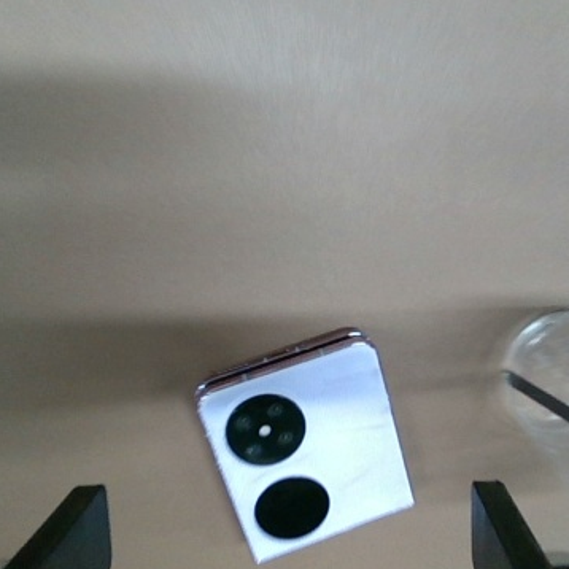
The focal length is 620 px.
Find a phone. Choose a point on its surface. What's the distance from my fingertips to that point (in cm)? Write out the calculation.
Where the fingertips would meet: pixel (290, 493), depth ≈ 16.4 cm
Phone: pixel (298, 418), depth ≈ 24.7 cm
Ahead = object depth − fingertip depth = 24.7 − 16.4 = 8.3 cm
Right of the fingertips ≈ -0.3 cm
Down from the fingertips ≈ 0.0 cm
Total distance = √(ahead² + right² + down²) = √(8.3² + (-0.3)² + 0.0²) = 8.3 cm
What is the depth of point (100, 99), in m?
0.210
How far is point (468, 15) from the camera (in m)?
0.230
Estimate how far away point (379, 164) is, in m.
0.239
